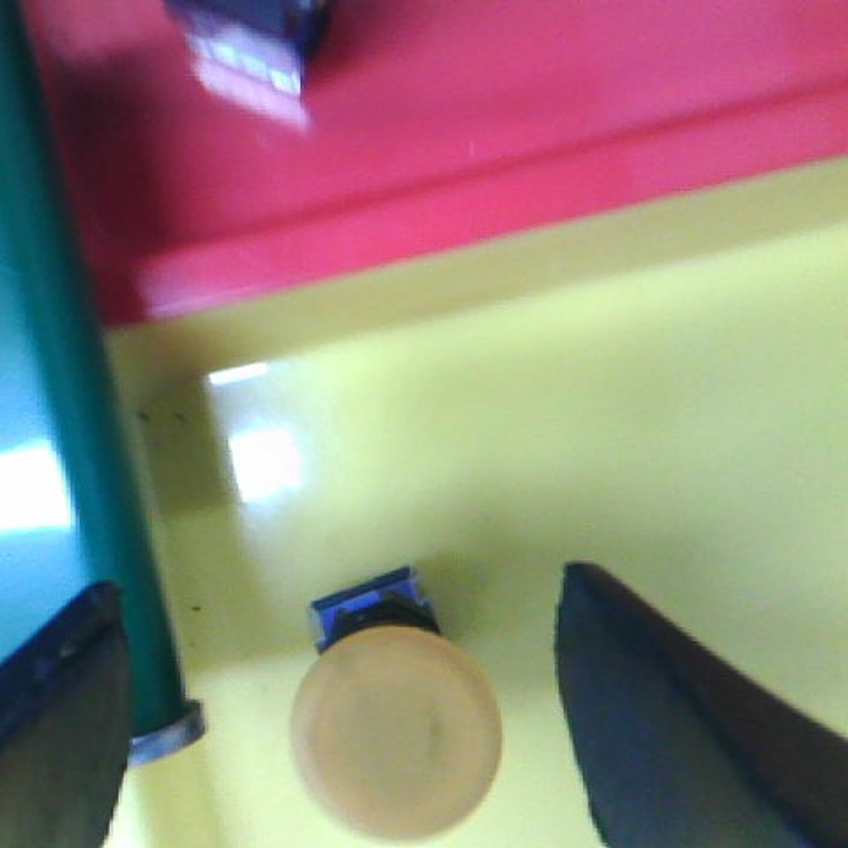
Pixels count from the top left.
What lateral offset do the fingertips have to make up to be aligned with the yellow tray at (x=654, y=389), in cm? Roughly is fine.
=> Right: 8 centimeters
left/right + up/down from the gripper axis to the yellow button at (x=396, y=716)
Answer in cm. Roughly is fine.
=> Right: 1 centimeter, down: 4 centimeters
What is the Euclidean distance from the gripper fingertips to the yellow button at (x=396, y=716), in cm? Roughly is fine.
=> Approx. 5 centimeters
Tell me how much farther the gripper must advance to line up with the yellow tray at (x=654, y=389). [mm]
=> Approx. 119 millimeters
